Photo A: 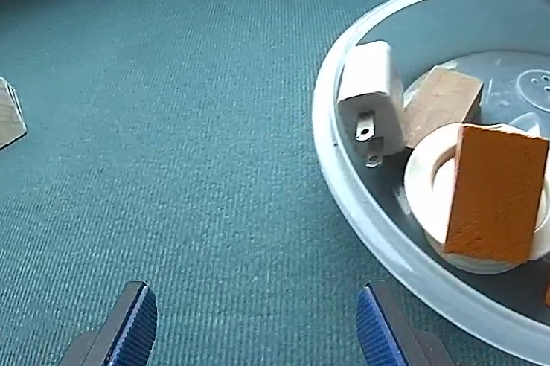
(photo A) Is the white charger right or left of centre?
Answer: right
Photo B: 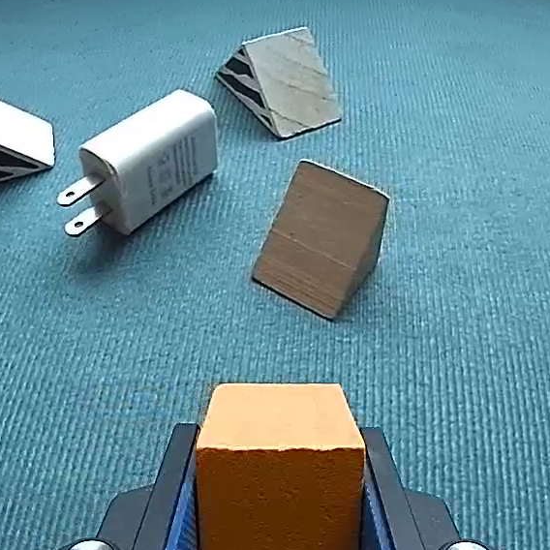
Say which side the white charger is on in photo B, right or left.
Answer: left
